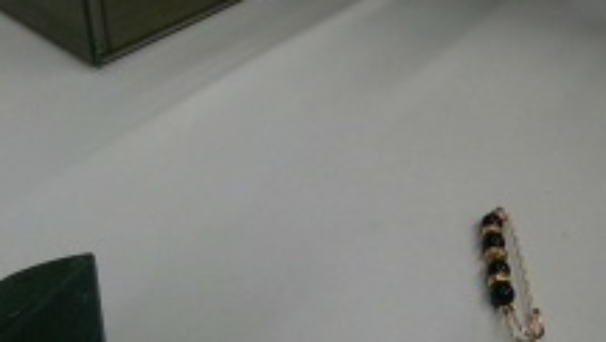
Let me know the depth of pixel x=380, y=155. ~0.234 metres.
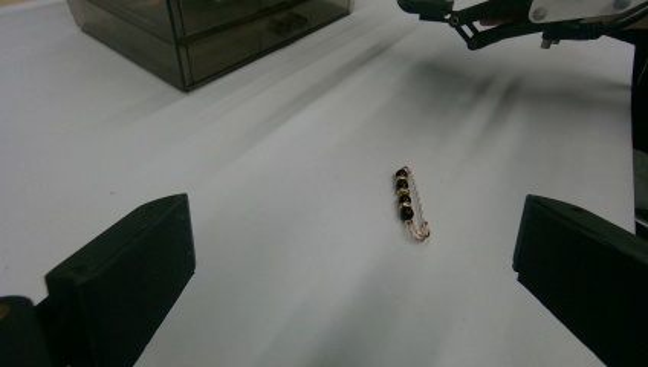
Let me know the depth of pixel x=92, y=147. ~0.197 metres.
